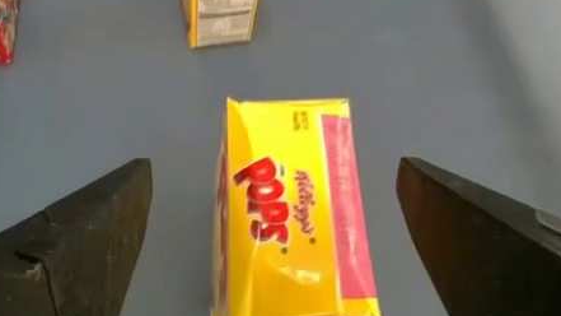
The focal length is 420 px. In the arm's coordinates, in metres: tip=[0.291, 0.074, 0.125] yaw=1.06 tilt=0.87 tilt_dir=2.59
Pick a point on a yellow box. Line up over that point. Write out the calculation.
Yellow box: pixel (293, 217)
Going straight down, the gripper lands at: (278, 197)
Offset right in the image: about 0.004 m
Offset up in the image: about -0.006 m
Image right, in the arm's axes = (cos(yaw), sin(yaw)) = (cos(1.06), sin(1.06)) = (0.489, 0.872)
Image up, in the arm's axes = (-sin(yaw), cos(yaw)) = (-0.872, 0.489)
Move = offset right * image right + offset up * image up = 0.004 * (0.489, 0.872) + (-0.006) * (-0.872, 0.489) = (0.007, 0.001) m
Target = tip + move = (0.291, 0.074) + (0.007, 0.001) = (0.298, 0.075) m
Length of the move = sqrt(0.007^2 + 0.001^2) = 0.007 m
Lined up before moving (within 0.02 m)? 0.007 < 0.02, so yes
